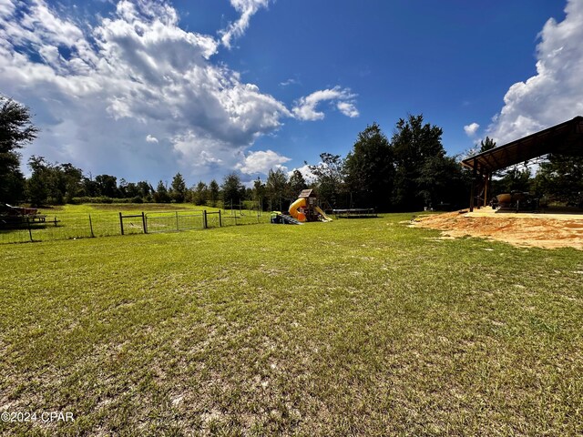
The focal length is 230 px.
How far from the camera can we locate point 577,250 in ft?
21.6

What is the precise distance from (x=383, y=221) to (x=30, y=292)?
17668 millimetres

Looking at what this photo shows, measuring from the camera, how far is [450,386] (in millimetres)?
2137

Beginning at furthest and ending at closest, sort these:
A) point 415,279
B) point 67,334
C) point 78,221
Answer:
point 78,221
point 415,279
point 67,334

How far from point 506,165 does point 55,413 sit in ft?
81.9

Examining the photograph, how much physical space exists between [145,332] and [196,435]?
1895 mm

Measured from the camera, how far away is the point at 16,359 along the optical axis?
2.64 meters

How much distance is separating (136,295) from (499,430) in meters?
5.21

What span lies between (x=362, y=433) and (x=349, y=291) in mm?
2728

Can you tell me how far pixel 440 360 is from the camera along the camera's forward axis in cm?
250

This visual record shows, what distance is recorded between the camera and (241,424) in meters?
1.83

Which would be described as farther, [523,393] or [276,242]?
[276,242]

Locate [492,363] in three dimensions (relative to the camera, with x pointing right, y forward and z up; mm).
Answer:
(2078, 2414, -1503)

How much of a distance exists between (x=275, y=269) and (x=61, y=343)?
3.86 m

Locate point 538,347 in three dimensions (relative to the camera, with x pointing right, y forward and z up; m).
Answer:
(2.80, 2.64, -1.46)

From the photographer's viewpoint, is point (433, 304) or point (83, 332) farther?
point (433, 304)

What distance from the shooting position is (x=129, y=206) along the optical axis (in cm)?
4881

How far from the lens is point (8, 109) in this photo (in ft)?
62.4

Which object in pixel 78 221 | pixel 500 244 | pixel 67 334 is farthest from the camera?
pixel 78 221

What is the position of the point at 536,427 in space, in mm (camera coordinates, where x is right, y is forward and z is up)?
(1816, 1732, -1552)

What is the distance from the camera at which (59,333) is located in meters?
3.14

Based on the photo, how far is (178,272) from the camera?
5734mm
